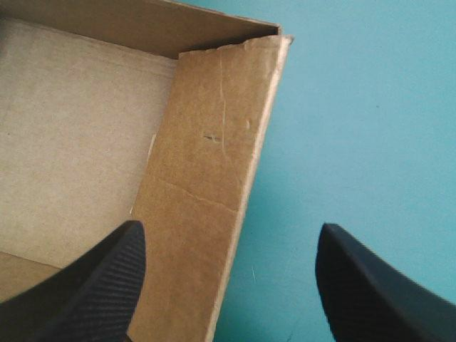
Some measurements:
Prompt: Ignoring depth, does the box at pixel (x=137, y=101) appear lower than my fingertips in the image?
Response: No.

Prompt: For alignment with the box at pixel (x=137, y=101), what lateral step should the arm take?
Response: The TCP must translate sideways to align with the box at pixel (x=137, y=101), by 6.8cm to the left.

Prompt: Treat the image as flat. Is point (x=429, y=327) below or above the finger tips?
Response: In the image, point (x=429, y=327) is below the finger tips.

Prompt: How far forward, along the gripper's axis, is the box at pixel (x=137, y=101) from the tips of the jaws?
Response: Along the tool axis, the box at pixel (x=137, y=101) sits beyond the tool tip by 15.1cm.

